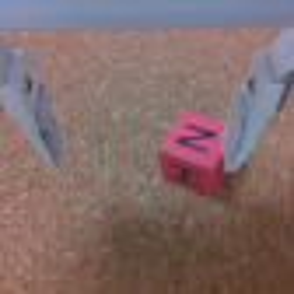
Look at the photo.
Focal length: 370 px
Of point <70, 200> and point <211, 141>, point <70, 200> is lower.
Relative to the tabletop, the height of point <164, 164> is two centimetres.
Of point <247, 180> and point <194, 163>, point <247, 180> is lower.
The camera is twenty-one centimetres above the tabletop.
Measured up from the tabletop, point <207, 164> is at three centimetres.
